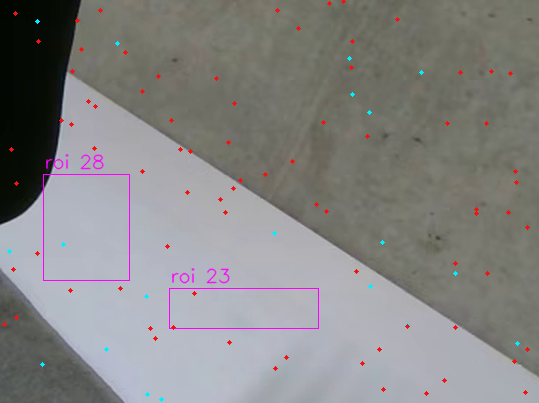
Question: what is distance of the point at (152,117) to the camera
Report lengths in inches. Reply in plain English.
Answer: 32.9 inches.

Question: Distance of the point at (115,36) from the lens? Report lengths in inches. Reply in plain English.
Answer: Roughly 33.2 inches.

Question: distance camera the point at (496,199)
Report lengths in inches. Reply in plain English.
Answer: Close to 25.3 inches.

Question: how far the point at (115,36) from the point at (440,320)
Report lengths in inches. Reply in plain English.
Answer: ~23.1 inches

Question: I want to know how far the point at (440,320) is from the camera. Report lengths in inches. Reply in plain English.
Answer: That's 26.6 inches.

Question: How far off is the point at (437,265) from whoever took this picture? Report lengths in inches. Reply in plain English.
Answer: Roughly 27.1 inches from the viewpoint.

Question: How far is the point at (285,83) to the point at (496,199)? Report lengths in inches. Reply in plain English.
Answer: approx 11.5 inches

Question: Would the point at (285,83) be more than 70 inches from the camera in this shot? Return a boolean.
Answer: False

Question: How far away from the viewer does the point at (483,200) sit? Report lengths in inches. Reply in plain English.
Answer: 25.6 inches, roughly.

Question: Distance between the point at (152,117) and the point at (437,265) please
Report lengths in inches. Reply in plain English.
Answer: My estimate is 17.2 inches.

